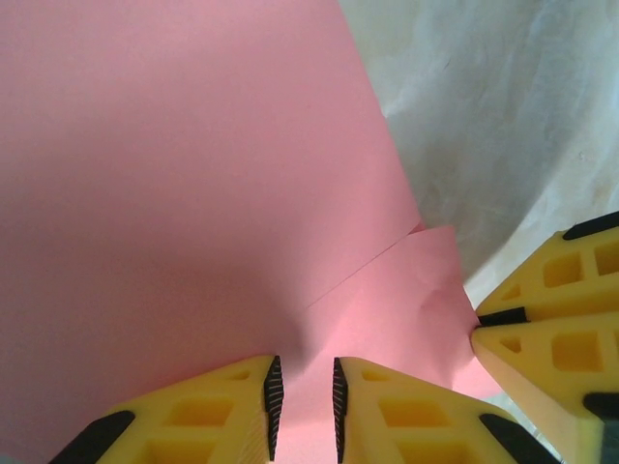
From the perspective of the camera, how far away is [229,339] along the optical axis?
0.085 meters

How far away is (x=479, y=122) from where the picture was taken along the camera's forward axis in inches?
4.58

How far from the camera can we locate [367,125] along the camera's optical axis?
0.092m

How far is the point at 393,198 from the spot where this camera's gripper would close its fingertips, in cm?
5.1

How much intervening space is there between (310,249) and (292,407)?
4.4 cm

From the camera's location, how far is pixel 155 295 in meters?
0.073

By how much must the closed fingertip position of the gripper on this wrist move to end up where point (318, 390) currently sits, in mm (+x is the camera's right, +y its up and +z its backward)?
(4, -9, -12)

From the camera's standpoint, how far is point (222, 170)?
74mm

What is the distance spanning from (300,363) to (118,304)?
0.049m

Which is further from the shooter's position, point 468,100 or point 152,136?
point 468,100

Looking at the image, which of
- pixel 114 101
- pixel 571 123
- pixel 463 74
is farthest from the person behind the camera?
pixel 571 123

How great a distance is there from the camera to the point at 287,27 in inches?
2.93

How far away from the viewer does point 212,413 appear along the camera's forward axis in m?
0.071

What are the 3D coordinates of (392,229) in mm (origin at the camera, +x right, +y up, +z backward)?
(25, 2, -106)

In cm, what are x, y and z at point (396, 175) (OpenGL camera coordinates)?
(2.5, 1.6, -10.2)

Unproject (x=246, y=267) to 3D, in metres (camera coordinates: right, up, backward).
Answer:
(-0.012, -0.007, -0.083)

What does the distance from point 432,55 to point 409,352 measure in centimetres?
8.9

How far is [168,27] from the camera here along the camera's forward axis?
0.063m

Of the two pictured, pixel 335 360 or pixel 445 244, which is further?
pixel 445 244

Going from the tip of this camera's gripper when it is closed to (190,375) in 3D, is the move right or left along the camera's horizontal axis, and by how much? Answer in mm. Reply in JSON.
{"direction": "left", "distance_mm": 25}

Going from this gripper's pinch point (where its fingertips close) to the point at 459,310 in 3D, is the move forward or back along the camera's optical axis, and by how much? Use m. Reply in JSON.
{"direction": "forward", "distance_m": 0.033}

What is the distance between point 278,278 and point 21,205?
0.166 ft

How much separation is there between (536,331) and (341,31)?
0.088 metres

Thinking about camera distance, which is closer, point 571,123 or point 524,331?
point 524,331

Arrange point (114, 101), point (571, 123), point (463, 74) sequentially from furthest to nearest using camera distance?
point (571, 123)
point (463, 74)
point (114, 101)

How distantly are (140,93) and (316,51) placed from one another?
3.7 centimetres

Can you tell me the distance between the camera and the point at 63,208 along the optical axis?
6.1cm
